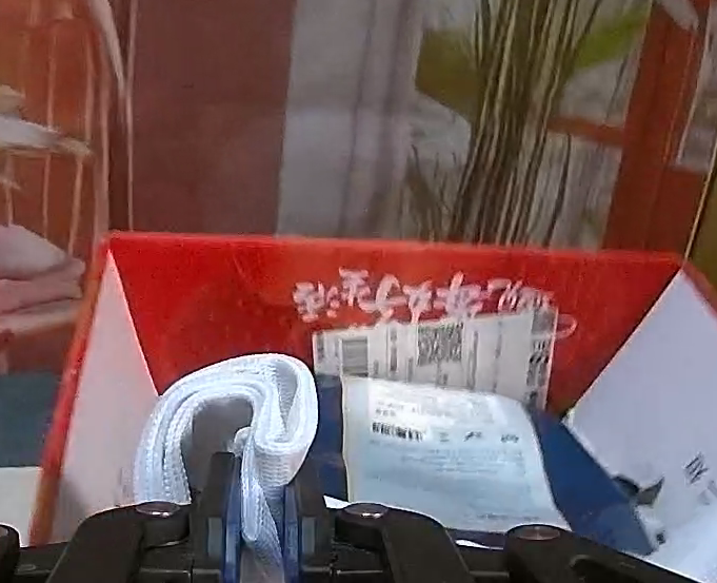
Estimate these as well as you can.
Comparing point (633, 161) with point (377, 419), the object at greater depth is point (633, 161).
From point (537, 175) to point (19, 419) it is 0.42 m.
Subtracting the depth of point (673, 369) from that of point (336, 57) gives 0.14 m.
The camera depth at point (19, 419) is 0.42 m.
In this image, the depth of point (537, 175) is roughly 0.61 m.
In camera coordinates, point (592, 125) has a depth of 0.60 m.
Going straight from point (633, 161) to point (673, 369) covers 0.29 m.
Measured in 3D, the distance from point (336, 57) to point (377, 419) is 0.28 m.
